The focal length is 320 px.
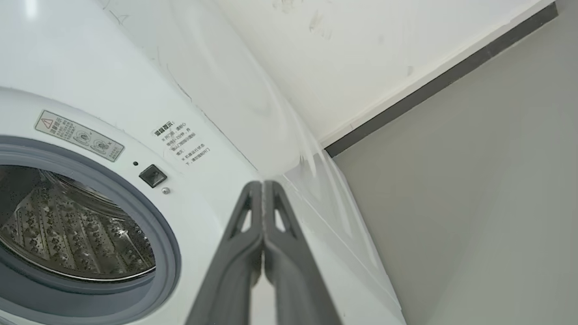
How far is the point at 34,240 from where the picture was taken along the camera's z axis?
604 millimetres

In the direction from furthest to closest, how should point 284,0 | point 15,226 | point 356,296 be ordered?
point 284,0 → point 15,226 → point 356,296

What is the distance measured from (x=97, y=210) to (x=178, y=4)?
23.18 inches

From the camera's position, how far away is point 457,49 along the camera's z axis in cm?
90.0

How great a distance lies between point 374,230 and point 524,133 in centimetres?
36.3

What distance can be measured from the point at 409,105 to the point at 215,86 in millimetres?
745

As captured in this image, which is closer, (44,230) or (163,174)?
(163,174)

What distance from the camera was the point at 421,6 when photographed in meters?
0.840

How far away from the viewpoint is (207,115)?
29.9 centimetres

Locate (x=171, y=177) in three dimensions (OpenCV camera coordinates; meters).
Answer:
(-0.129, 0.016, 0.343)

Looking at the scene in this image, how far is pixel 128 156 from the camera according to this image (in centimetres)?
32.6

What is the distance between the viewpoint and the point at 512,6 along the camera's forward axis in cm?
85.3

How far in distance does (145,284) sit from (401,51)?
0.828 m

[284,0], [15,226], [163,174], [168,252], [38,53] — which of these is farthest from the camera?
[284,0]

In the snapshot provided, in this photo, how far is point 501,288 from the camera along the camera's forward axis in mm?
520

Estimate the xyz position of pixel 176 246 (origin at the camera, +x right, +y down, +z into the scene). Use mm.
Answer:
(-146, 109, 403)

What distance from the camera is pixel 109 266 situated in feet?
2.196

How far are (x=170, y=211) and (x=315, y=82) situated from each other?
0.659 meters

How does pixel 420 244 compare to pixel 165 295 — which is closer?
pixel 165 295

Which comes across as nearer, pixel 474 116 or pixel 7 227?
pixel 7 227

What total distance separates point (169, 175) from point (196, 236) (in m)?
0.096

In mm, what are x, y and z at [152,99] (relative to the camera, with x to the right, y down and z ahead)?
(-121, -56, 277)

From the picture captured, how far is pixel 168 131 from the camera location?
29.5 centimetres
